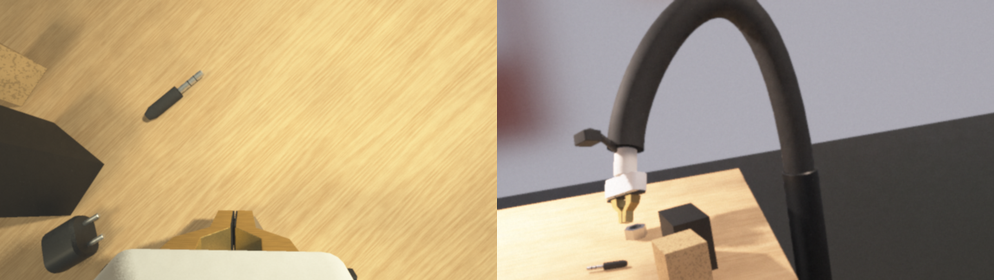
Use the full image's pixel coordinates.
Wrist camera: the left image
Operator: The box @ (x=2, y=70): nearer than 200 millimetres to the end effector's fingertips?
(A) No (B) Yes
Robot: A
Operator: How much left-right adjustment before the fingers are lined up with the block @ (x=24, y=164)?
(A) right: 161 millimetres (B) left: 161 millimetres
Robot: B
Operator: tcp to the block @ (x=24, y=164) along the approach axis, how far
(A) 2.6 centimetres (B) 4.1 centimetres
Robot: A
